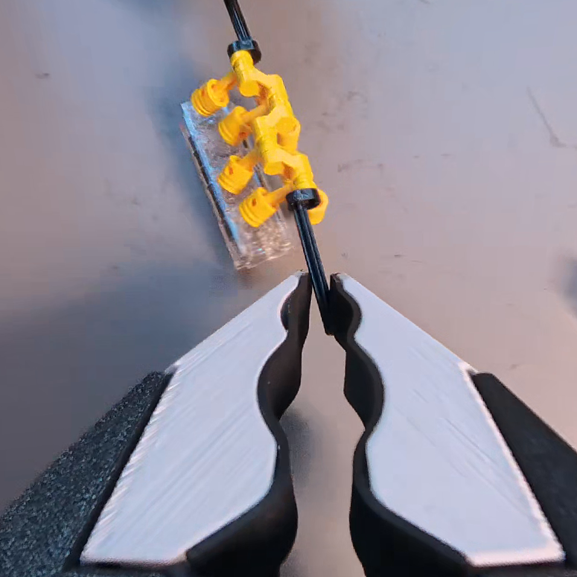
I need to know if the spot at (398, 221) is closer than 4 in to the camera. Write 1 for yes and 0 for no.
0
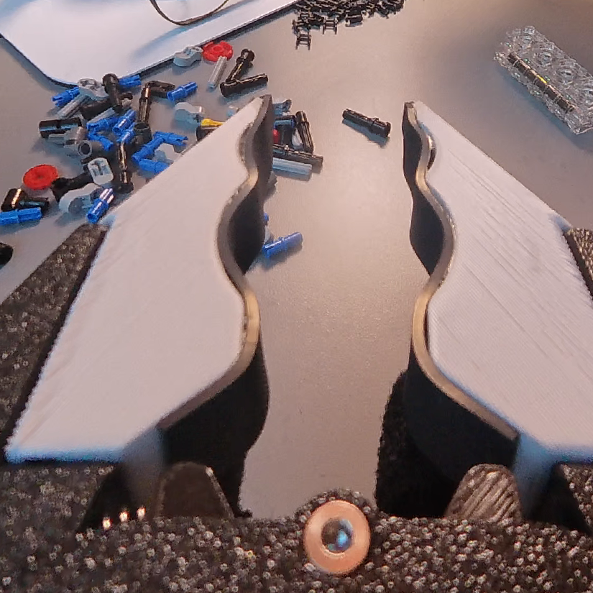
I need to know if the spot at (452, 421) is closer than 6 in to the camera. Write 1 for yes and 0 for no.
1
